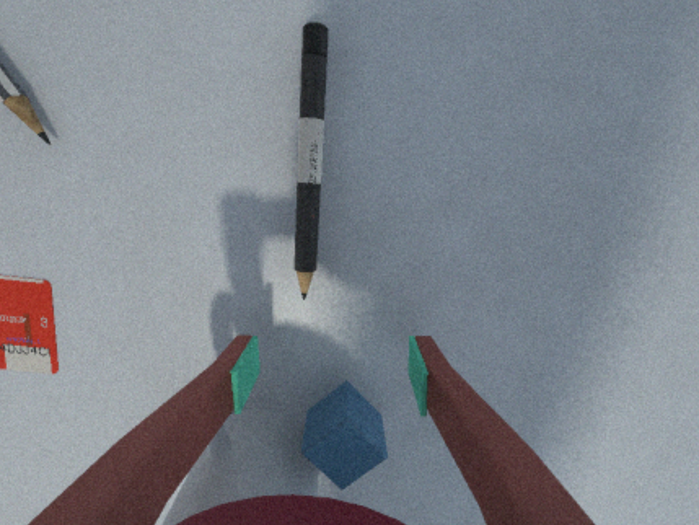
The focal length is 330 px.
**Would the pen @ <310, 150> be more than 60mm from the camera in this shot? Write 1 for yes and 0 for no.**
1

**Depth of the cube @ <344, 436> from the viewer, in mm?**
156

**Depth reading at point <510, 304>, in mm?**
171

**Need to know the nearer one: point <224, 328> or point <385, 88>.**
point <385, 88>

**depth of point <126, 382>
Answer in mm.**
180

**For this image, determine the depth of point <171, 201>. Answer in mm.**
154

